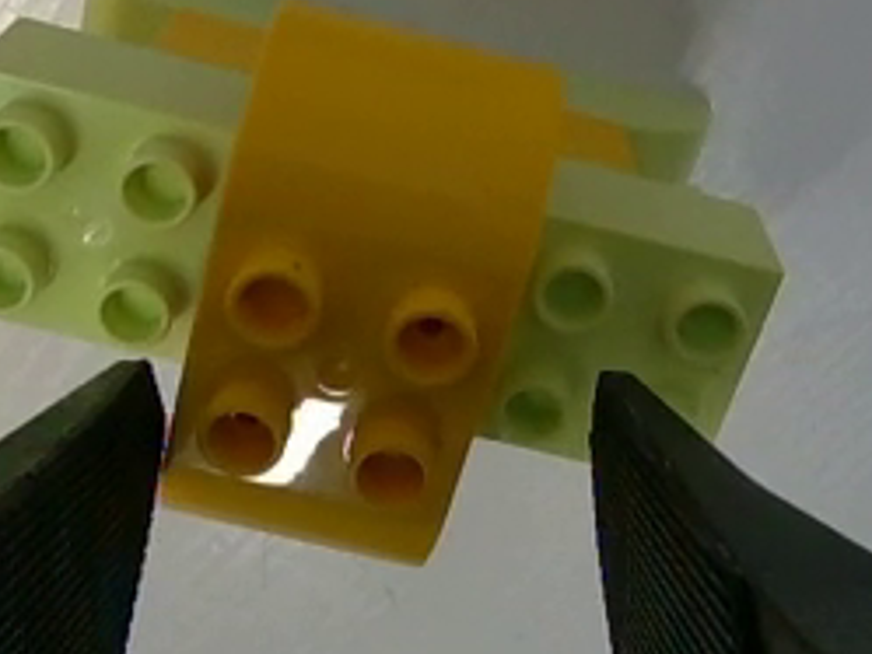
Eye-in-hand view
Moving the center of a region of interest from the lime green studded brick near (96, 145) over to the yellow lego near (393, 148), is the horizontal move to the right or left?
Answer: right
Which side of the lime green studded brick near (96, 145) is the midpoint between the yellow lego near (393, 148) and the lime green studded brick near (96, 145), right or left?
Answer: right
